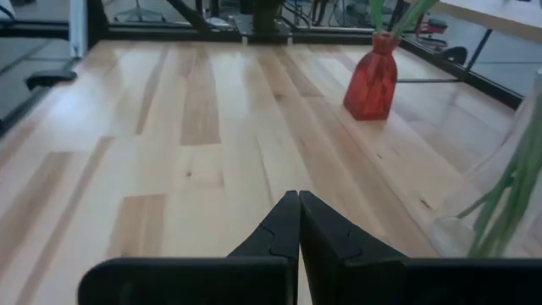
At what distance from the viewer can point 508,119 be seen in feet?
1.407

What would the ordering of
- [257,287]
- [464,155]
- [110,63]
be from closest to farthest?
[257,287]
[464,155]
[110,63]

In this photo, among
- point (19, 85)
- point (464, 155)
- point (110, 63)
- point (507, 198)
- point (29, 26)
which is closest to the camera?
point (507, 198)

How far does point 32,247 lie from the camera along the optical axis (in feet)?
0.646

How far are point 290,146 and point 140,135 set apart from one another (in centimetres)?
17.4

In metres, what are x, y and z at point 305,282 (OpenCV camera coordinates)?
(0.024, 0.091, 0.194)

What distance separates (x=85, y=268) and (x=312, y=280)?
0.180 metres

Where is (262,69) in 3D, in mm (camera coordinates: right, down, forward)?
(-19, -159, 514)

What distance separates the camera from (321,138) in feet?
1.124

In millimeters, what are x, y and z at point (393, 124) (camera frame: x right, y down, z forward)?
(170, -41, 385)

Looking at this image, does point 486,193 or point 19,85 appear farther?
point 19,85

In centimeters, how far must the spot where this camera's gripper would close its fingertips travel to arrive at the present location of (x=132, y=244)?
15.9

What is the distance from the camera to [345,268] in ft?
0.188

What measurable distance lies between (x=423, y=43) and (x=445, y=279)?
79.9 centimetres

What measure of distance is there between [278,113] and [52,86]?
1.083 ft

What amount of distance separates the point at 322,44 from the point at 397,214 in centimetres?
53.7

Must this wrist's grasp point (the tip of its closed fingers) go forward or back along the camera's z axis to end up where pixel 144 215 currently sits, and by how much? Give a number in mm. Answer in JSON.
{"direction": "forward", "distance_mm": 118}

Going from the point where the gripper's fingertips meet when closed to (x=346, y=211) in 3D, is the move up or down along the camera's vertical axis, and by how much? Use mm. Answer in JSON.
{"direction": "down", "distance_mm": 34}

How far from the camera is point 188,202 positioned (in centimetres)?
24.3

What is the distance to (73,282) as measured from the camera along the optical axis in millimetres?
180

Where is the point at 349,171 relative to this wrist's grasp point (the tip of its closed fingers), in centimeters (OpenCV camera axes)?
(7.3, 0.0, 18.7)

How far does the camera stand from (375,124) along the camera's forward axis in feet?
1.250

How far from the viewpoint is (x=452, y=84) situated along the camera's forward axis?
531 mm

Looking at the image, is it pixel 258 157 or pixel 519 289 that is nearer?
pixel 519 289

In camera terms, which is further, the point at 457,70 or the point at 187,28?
the point at 187,28

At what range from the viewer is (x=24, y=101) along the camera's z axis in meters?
0.359

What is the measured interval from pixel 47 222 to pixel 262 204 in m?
0.173
